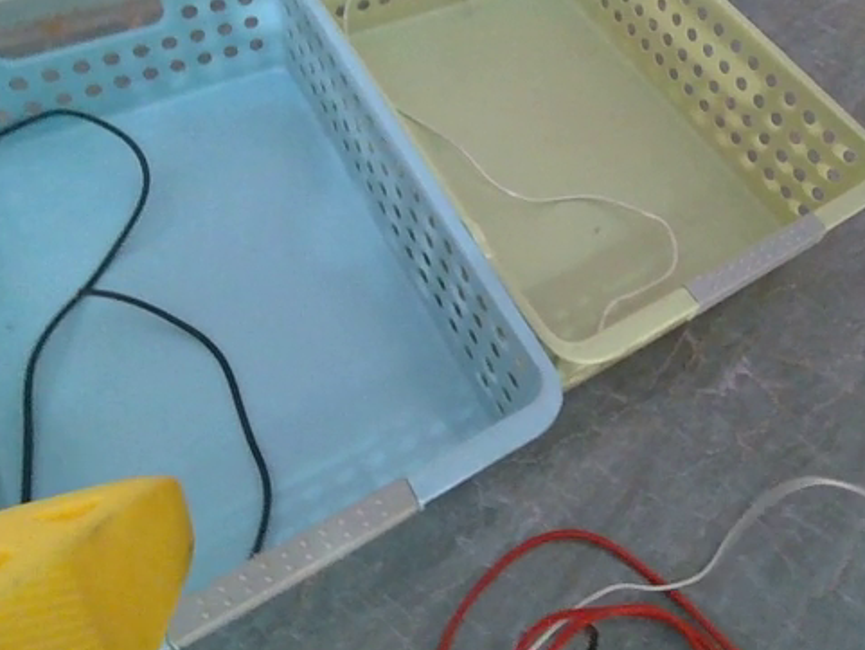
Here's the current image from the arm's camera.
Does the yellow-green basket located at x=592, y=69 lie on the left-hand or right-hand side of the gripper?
right
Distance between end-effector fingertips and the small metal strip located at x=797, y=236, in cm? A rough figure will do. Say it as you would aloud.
twenty-five centimetres
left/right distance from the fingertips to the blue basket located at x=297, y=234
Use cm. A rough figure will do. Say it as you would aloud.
left twelve centimetres
